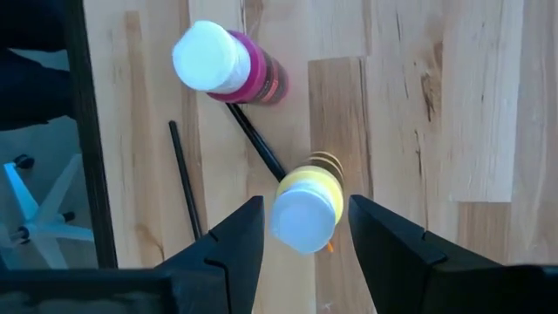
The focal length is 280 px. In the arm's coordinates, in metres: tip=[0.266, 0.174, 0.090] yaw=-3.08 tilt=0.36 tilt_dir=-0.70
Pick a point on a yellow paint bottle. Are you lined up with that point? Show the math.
Yellow paint bottle: at (307, 210)
Spot straight below the gripper: (312, 204)
Offset right in the picture ≈ -0.002 m
Offset up in the picture ≈ -0.003 m
Picture right, in the arm's axes = (cos(yaw), sin(yaw)) = (cos(-3.08), sin(-3.08)) = (-0.998, -0.062)
Picture up, in the arm's axes = (-sin(yaw), cos(yaw)) = (0.062, -0.998)
Move = offset right · picture right + offset up · picture up = -0.002 · (-0.998, -0.062) + (-0.003) · (0.062, -0.998) = (0.002, 0.003) m
New position = tip + move = (0.266, 0.174) + (0.002, 0.003) = (0.268, 0.177) m
Distance to move = √(0.002² + 0.003²) = 0.004 m
Lined up (within 0.02 m)? 0.004 < 0.02, so yes
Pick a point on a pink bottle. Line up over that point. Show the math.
Pink bottle: at (225, 68)
Spot straight below the gripper: (312, 204)
Offset right in the picture ≈ -0.036 m
Offset up in the picture ≈ 0.053 m
Picture right, in the arm's axes = (cos(yaw), sin(yaw)) = (cos(-3.08), sin(-3.08)) = (-0.998, -0.062)
Picture up, in the arm's axes = (-sin(yaw), cos(yaw)) = (0.062, -0.998)
Move = offset right · picture right + offset up · picture up = -0.036 · (-0.998, -0.062) + 0.053 · (0.062, -0.998) = (0.039, -0.051) m
New position = tip + move = (0.266, 0.174) + (0.039, -0.051) = (0.305, 0.123) m
Distance to move = √(0.039² + (-0.051)²) = 0.064 m
Lined up already (within 0.02 m)? 0.064 ≥ 0.02, so no
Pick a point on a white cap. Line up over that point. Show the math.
White cap: at (210, 53)
Spot straight below the gripper: (312, 204)
Offset right in the picture ≈ -0.041 m
Offset up in the picture ≈ 0.059 m
Picture right, in the arm's axes = (cos(yaw), sin(yaw)) = (cos(-3.08), sin(-3.08)) = (-0.998, -0.062)
Picture up, in the arm's axes = (-sin(yaw), cos(yaw)) = (0.062, -0.998)
Move = offset right · picture right + offset up · picture up = -0.041 · (-0.998, -0.062) + 0.059 · (0.062, -0.998) = (0.045, -0.056) m
New position = tip + move = (0.266, 0.174) + (0.045, -0.056) = (0.311, 0.118) m
Distance to move = √(0.045² + (-0.056)²) = 0.072 m
Lined up already (within 0.02 m)? 0.072 ≥ 0.02, so no
